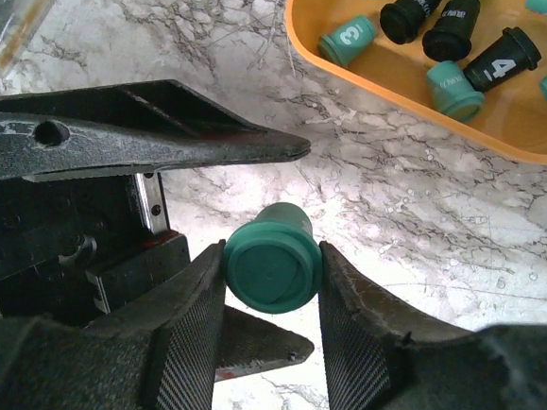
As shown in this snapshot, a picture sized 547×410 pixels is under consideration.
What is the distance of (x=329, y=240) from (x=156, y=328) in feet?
0.892

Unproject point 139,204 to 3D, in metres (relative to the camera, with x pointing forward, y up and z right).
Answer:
(0.182, 0.000, -0.066)

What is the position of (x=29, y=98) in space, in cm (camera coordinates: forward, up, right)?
(12.6, 3.6, -8.3)

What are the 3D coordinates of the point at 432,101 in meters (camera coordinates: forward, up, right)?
(0.288, 0.081, 0.124)

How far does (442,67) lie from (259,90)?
16.8 centimetres

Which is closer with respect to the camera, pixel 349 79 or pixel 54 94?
pixel 54 94

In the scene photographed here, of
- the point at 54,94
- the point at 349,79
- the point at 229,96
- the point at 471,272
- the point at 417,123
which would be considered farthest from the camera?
the point at 229,96

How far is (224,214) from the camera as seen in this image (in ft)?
1.230

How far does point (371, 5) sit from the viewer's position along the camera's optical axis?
324 millimetres

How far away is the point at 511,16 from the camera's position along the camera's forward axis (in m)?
0.283

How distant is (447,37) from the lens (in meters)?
0.273

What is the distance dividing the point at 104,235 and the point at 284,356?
0.099 m

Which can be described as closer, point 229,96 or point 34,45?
point 229,96

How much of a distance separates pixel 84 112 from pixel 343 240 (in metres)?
0.240

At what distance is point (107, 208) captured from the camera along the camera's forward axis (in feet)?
0.564

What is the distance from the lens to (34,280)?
15.4cm

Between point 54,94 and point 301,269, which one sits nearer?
point 301,269

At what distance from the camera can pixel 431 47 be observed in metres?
0.287

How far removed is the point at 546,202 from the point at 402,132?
11.9 cm

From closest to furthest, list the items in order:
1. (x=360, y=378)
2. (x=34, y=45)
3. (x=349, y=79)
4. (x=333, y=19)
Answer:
(x=360, y=378) < (x=349, y=79) < (x=333, y=19) < (x=34, y=45)

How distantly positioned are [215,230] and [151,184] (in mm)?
200

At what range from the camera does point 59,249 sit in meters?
0.149

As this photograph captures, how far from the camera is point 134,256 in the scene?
17.4 cm
